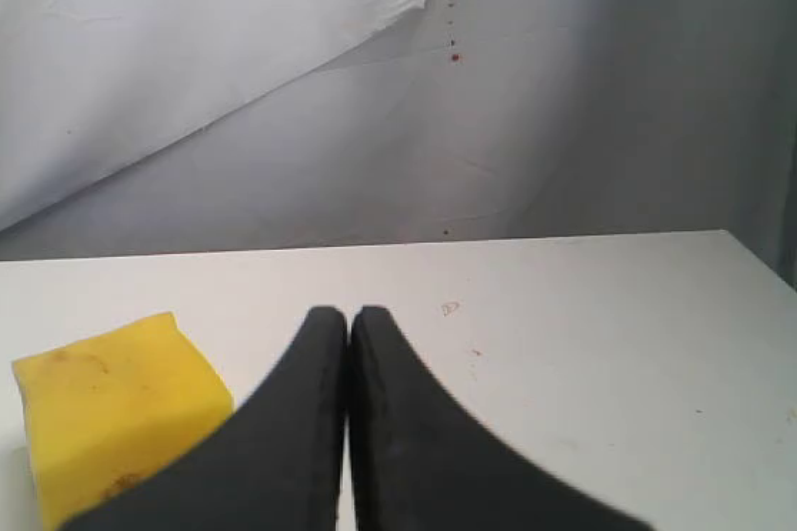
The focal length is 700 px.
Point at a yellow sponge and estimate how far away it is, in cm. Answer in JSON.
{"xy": [117, 420], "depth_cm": 37.2}
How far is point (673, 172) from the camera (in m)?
0.897
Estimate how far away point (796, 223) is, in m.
0.890
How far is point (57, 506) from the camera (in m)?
0.350
